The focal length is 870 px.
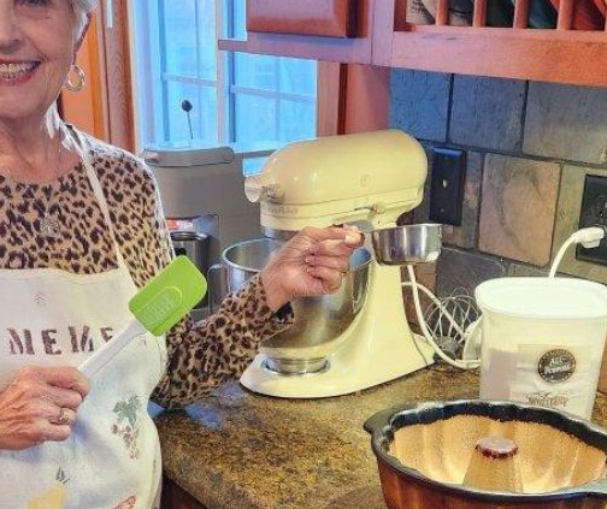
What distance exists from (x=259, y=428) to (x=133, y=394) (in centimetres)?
20

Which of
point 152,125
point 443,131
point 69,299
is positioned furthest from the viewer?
point 152,125

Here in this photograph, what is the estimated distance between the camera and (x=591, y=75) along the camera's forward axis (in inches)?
37.2

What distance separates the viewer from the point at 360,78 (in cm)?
169

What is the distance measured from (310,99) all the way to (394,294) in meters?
0.80

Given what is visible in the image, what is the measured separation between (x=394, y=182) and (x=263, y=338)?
314 mm

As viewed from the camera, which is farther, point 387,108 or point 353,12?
point 387,108

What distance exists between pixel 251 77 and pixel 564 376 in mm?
1349

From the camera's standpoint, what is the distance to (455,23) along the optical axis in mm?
1188

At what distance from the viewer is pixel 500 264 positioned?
1484mm

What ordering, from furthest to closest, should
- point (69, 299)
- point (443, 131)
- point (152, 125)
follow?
point (152, 125) → point (443, 131) → point (69, 299)

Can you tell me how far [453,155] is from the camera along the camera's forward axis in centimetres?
152

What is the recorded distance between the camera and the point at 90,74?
8.33 feet

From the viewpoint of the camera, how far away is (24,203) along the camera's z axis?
3.47 feet

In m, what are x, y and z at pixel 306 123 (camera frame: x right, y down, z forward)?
(0.01, -0.31, 2.09)

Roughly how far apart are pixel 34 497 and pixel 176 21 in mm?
1724

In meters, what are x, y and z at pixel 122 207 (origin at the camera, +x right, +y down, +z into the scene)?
(-0.24, -0.06, 1.16)

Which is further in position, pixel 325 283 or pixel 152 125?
pixel 152 125

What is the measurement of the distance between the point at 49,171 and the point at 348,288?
1.55 ft

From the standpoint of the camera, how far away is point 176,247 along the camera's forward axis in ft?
5.34

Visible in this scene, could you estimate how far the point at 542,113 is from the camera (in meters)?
1.38

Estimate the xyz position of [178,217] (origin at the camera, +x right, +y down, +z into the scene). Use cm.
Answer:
(-24, -7, 167)
